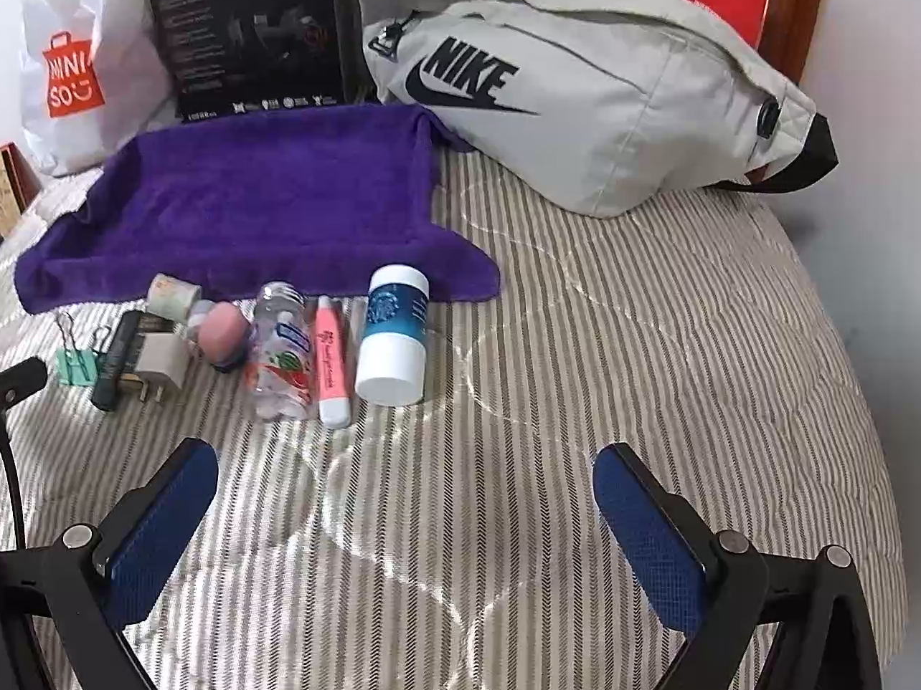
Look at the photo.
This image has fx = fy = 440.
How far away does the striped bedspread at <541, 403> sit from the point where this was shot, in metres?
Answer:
Depth: 0.237 metres.
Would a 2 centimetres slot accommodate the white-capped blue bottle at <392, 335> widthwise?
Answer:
no
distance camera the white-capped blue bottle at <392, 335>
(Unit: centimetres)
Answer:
About 23.0 centimetres.
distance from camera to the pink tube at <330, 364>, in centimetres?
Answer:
The depth is 24.6 centimetres.
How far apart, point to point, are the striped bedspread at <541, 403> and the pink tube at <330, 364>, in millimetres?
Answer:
Best guess: 121 millimetres.
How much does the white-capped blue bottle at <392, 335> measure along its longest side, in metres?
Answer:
0.080 metres end to end.
